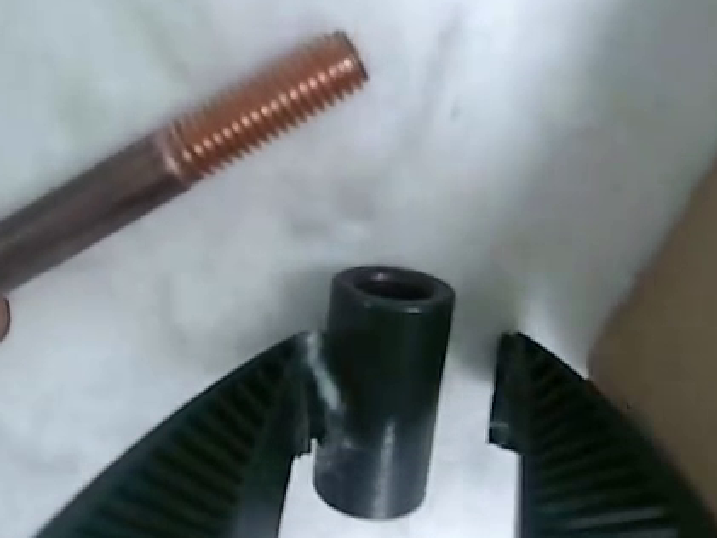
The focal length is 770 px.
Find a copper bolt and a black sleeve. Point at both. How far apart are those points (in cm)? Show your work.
Copper bolt: at (118, 194), depth ≈ 12.1 cm
Black sleeve: at (387, 389), depth ≈ 12.0 cm
Difference across the image ≈ 5.2 cm
Depth difference = 12.1 - 12.0 = 0.1 cm
Straight-line distance = √(difference across the image² + depth difference²) = √(5.2² + 0.1²) = 5.2 cm
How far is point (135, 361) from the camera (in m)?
0.136
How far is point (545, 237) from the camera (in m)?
0.129
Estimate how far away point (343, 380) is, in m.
0.122
